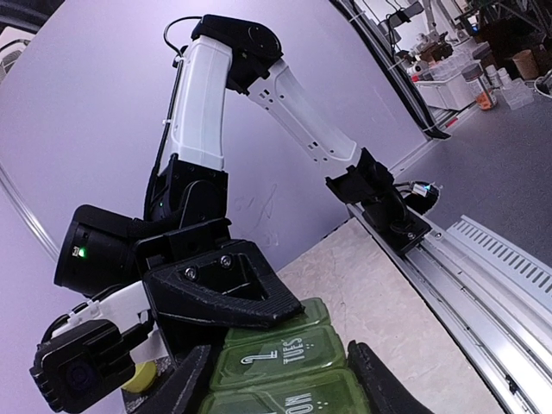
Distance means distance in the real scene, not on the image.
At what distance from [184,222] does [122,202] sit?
58.0cm

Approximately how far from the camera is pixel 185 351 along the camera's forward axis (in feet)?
0.485

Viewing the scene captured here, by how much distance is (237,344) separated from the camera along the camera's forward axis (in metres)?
0.099

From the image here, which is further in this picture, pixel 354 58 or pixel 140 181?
pixel 140 181

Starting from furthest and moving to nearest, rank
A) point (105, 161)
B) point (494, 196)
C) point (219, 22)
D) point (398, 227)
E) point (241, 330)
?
point (105, 161), point (398, 227), point (494, 196), point (219, 22), point (241, 330)

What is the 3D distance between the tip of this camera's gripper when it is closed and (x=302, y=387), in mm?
26

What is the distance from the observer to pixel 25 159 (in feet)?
2.207

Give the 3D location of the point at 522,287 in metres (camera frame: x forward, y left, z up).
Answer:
(0.240, -0.258, -0.084)

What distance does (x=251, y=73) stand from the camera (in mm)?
383

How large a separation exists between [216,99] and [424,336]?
13.91 inches

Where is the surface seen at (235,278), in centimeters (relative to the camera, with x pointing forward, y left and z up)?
(15.9, 2.2, -3.8)

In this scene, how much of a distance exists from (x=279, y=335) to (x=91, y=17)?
868 mm

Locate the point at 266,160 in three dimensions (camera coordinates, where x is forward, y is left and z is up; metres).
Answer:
(0.709, 0.026, 0.109)

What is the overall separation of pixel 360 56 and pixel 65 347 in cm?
74.6

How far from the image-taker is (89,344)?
0.380 feet

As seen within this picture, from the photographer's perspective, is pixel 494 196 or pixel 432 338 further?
pixel 494 196

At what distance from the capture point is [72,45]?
1.964ft

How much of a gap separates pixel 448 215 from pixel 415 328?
0.203 meters

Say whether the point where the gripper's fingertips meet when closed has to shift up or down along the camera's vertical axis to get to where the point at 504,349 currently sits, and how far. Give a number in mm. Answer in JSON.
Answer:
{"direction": "down", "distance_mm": 83}

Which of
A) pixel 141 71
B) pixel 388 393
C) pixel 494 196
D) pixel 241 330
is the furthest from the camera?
pixel 141 71

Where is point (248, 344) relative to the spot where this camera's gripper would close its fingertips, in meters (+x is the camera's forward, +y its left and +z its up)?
(0.002, 0.011, 0.004)

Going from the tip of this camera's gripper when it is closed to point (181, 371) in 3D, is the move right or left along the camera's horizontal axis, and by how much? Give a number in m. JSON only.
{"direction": "left", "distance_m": 0.028}

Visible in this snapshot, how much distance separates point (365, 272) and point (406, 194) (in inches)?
7.64

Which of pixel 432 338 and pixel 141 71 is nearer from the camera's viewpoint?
pixel 432 338

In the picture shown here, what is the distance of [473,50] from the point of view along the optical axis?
35.87 inches

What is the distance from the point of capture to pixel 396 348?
310mm

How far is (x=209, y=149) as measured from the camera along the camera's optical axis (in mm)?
293
